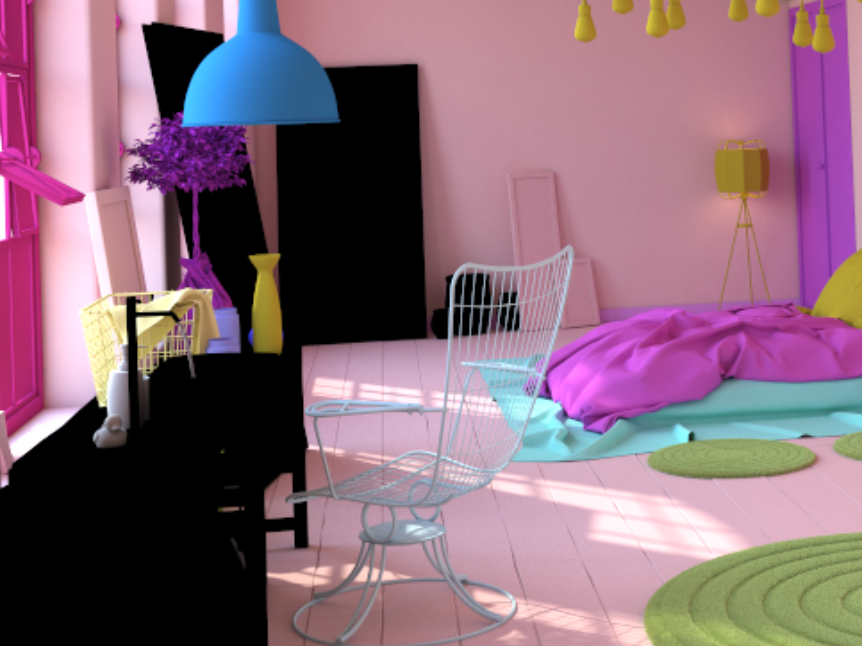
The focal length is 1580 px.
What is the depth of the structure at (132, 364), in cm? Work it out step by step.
Edge pixels: (134, 296), (136, 431)
Physical size ≈ 39.2 cm
Size in the image = √((136 − 134)² + (431 − 296)²) = 135 px
Distance from the camera = focal length × physical size ÷ size in the image = 1580 × 39.2 ÷ 135 = 458.8 cm
